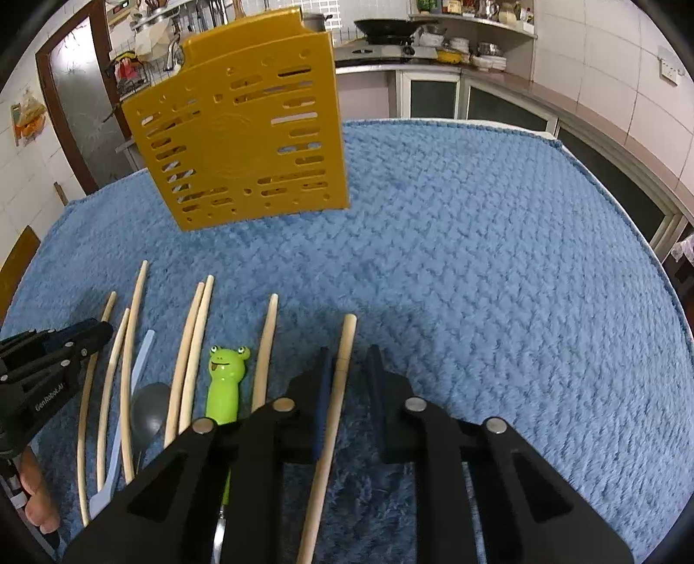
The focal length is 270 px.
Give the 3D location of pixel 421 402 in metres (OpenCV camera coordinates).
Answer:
(0.023, 0.037, 0.076)

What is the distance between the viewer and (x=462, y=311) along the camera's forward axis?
0.449 feet

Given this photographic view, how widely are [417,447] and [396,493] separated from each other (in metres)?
0.050

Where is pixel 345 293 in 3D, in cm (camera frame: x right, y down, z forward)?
(-0.1, 0.5, 15.0)

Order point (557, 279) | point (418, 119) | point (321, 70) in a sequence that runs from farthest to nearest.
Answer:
1. point (418, 119)
2. point (557, 279)
3. point (321, 70)

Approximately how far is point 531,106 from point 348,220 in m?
0.928

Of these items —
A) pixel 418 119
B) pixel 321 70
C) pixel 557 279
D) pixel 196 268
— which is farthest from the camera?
pixel 418 119

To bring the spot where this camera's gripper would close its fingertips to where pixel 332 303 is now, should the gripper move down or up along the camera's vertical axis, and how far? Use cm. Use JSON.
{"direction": "up", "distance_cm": 2.6}

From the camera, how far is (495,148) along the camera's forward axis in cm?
26.1

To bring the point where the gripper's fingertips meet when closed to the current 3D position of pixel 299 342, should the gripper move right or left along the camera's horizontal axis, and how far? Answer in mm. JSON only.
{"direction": "left", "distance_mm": 26}

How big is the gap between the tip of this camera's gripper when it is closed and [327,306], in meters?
0.032

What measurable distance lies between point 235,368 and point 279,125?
0.142 metres

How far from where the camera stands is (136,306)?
147mm

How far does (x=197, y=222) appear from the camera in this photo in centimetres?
19.7

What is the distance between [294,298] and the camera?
0.150 m

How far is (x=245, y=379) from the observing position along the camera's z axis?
0.122 meters

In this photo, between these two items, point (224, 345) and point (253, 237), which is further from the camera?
point (253, 237)

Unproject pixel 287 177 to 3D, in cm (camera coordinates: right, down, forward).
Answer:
(-4.2, -7.5, 17.4)

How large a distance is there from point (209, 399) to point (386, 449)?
0.293 ft

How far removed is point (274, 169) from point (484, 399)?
187 mm

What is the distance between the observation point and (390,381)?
9.0 cm

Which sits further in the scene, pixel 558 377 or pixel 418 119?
pixel 418 119

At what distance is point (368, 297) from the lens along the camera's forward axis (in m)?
0.147

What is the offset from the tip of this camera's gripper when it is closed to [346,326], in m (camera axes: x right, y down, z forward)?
(-0.002, -0.015, 0.004)

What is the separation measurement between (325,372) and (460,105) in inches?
52.34

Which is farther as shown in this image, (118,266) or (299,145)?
(118,266)

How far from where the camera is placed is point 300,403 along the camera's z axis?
7.7 cm
